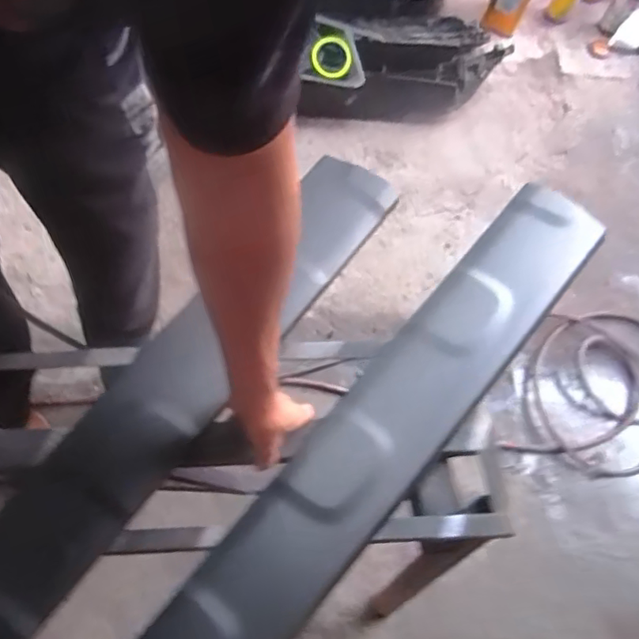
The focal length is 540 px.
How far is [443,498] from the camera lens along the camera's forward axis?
689 millimetres

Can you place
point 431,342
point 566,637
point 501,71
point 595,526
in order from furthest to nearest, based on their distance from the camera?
point 501,71
point 595,526
point 566,637
point 431,342

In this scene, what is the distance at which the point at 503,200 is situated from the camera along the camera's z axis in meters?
1.567

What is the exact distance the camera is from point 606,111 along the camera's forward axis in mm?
1739

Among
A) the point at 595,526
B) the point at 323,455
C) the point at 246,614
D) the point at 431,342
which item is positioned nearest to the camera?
the point at 246,614

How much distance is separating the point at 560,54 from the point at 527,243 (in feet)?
4.128

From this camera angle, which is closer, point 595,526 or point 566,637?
point 566,637

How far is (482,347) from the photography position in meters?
0.755

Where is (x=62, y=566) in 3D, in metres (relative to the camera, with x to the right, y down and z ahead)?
(-0.293, 0.283, 0.544)

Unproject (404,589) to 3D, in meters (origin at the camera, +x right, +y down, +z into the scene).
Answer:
(0.133, 0.438, 0.848)

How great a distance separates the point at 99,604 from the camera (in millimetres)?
930

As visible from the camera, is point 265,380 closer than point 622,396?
Yes

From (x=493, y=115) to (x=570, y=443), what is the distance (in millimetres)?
965

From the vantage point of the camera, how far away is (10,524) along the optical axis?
1.836 feet

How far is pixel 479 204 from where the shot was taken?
155.1 centimetres

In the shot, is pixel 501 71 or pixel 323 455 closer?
pixel 323 455

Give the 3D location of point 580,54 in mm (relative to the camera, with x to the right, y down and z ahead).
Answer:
(703, -715, 1865)

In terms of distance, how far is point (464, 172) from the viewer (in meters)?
1.587

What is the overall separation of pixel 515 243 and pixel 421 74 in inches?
39.62

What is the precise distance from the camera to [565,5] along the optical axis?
6.193 ft

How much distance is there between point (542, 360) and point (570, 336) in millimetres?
102

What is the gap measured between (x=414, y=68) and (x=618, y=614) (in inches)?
56.18

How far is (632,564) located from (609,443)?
0.267 meters
